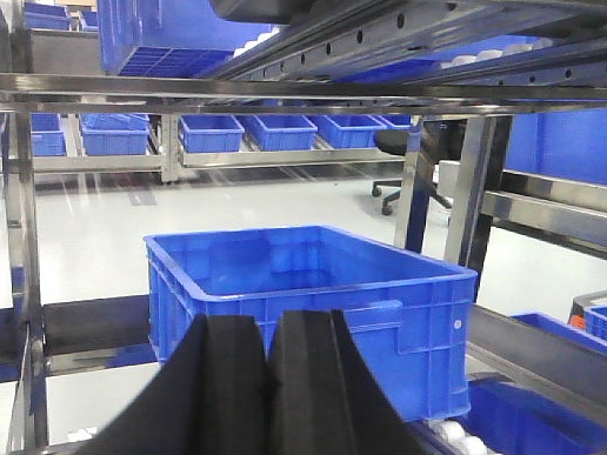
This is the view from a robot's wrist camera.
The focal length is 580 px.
Answer this for the image: the spot at (174, 425) closer to the camera than the spot at (478, 231)? -> Yes
In terms of distance to the camera, which is greater: the spot at (401, 256) or the spot at (299, 412)? -> The spot at (401, 256)
The spot at (539, 142) is how far from the camera? -> ~1.068 m
What's the distance to the spot at (25, 195) from the camera position? -> ~0.869 m
Next, the distance between the spot at (478, 231) and the spot at (299, 412). -> ~1.021 m
the depth at the spot at (364, 366)? -> ~0.102 m
